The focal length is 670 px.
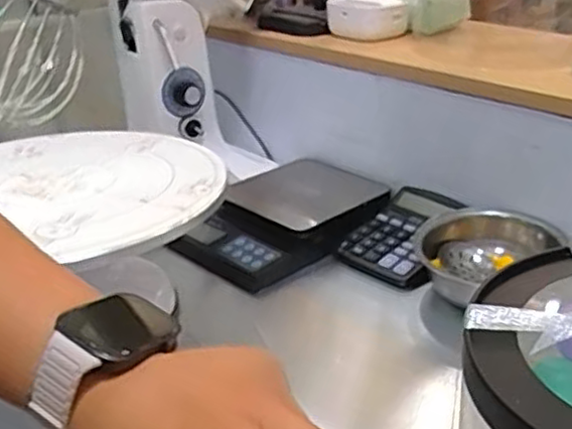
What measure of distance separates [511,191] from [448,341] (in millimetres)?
217

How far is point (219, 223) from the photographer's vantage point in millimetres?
835

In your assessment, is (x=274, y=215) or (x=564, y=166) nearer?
(x=564, y=166)

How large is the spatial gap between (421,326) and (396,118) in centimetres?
28.8

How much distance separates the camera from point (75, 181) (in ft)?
2.174

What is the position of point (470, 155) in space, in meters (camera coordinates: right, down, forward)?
(0.216, -0.070, 0.762)

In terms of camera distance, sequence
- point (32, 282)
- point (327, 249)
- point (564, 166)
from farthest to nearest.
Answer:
point (327, 249), point (564, 166), point (32, 282)

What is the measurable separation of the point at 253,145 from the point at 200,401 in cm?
78.4

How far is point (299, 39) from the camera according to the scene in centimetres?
93.4

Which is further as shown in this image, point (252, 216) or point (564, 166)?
point (252, 216)

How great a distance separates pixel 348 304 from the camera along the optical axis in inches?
28.10

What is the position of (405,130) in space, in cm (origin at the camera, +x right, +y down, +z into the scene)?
(14.8, -10.5, 82.3)

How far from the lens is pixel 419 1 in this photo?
89.9 cm

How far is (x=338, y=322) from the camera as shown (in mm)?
695

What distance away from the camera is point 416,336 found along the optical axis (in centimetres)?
64.4

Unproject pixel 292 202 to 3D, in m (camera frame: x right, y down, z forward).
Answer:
(0.010, -0.014, 0.843)

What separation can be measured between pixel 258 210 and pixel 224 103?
0.266 metres

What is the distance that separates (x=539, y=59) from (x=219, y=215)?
1.427ft

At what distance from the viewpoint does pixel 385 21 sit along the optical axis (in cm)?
88.6

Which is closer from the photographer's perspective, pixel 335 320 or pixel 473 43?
pixel 335 320

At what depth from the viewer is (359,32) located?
2.964 ft

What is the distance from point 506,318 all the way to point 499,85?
17.87 inches

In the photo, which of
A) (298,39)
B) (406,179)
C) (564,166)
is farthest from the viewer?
(298,39)
